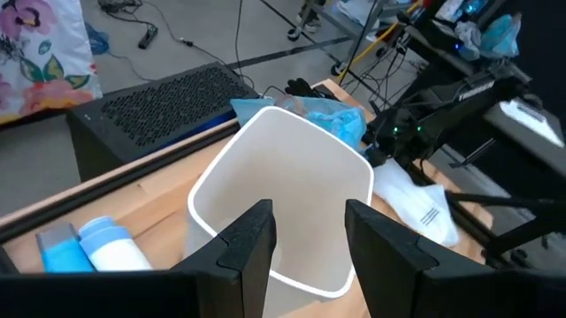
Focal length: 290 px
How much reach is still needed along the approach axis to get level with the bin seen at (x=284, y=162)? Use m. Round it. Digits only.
0.32
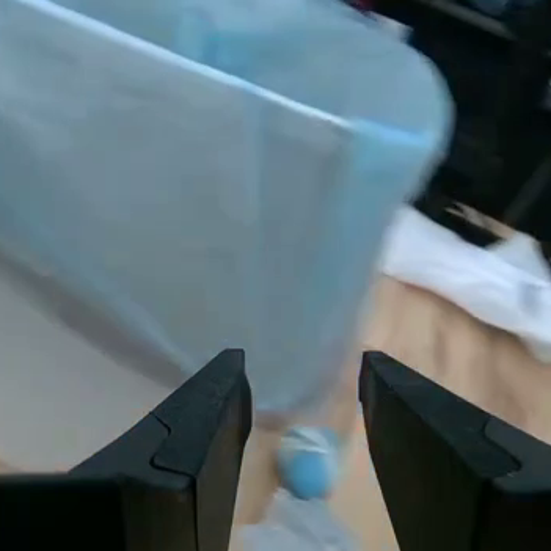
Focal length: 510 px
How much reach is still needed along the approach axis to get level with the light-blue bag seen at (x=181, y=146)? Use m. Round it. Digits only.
0.05
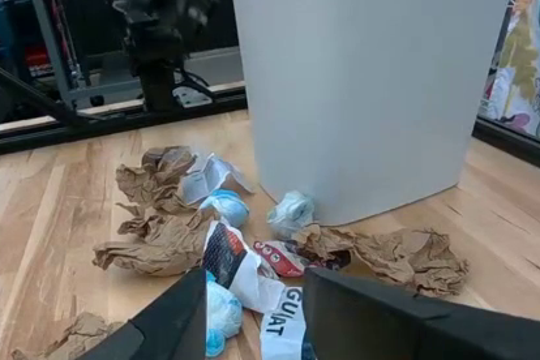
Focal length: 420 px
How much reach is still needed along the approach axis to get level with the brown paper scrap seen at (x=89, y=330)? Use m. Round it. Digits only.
0.17
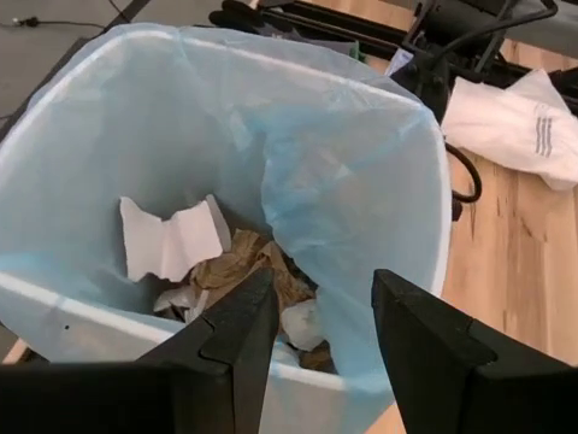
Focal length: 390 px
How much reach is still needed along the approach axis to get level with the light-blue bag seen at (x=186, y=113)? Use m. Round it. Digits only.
0.19
